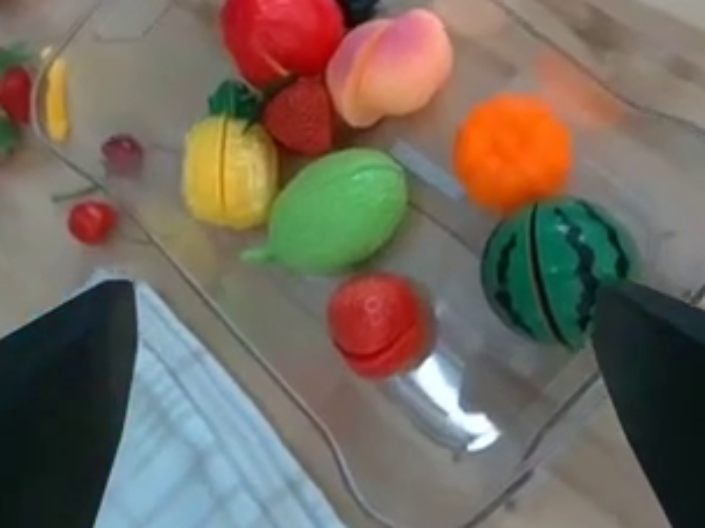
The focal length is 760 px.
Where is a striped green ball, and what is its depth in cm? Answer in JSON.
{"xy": [552, 270], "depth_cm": 28.9}
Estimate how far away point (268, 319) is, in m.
0.39
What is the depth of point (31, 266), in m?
0.44
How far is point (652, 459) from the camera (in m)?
0.09
